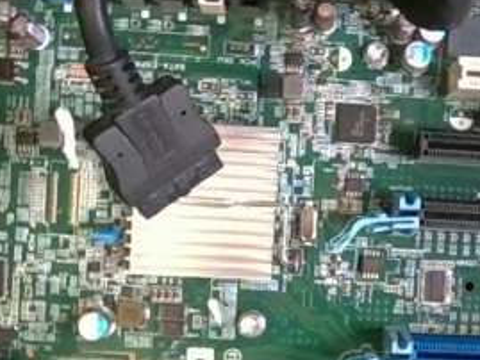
Should the black plug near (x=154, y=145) go down or up in the frame in order to reach the green motherboard near (x=131, y=351)?
1: up
2: down
Answer: 2
Imagine the robot picked up the black plug and placed it at the green motherboard near (x=131, y=351). Would it have moved the object closer to the camera or farther from the camera?
1: closer
2: farther
Answer: 2
Is the black plug small enough across to fit between gripper fingers set to 0.4 in?
1: No
2: Yes
Answer: 1
